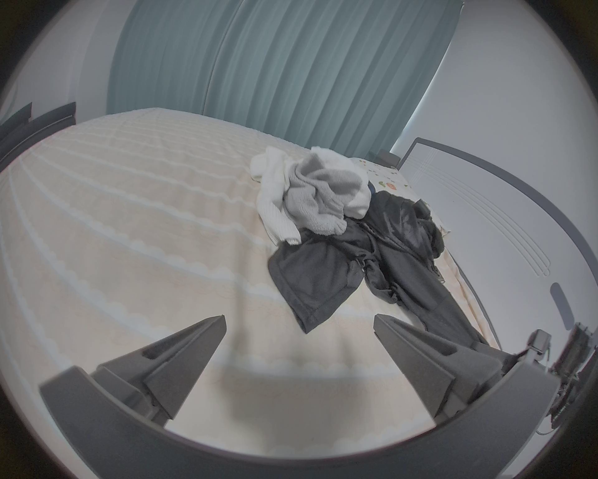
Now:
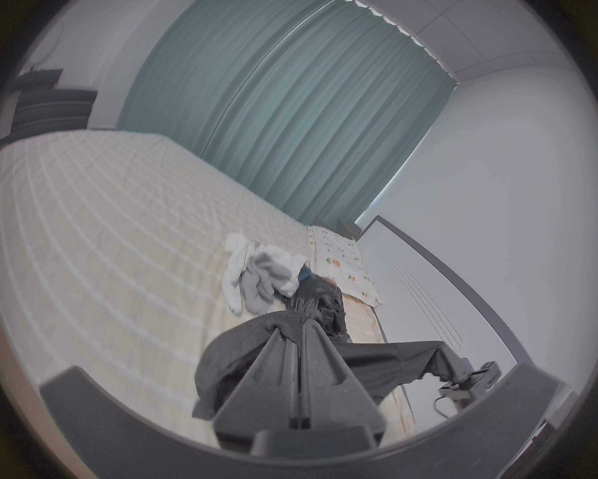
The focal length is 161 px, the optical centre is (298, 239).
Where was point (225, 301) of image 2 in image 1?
[269, 231]
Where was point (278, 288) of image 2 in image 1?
[344, 205]
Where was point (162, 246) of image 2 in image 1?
[159, 181]
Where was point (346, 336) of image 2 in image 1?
[434, 269]
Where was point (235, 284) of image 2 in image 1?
[280, 207]
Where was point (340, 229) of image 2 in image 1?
[376, 160]
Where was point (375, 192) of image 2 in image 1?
[407, 115]
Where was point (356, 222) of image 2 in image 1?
[391, 151]
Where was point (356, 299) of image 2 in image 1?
hidden
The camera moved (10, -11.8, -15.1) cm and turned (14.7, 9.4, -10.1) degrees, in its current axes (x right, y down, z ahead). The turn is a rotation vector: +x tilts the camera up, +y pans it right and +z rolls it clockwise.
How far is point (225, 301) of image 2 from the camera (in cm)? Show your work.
In image 1: (269, 231)
Lens distortion: too large to triangulate
Estimated depth ≈ 38.1 cm
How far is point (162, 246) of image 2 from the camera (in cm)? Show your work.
In image 1: (159, 181)
Lens distortion: too large to triangulate
Estimated depth ≈ 36.8 cm
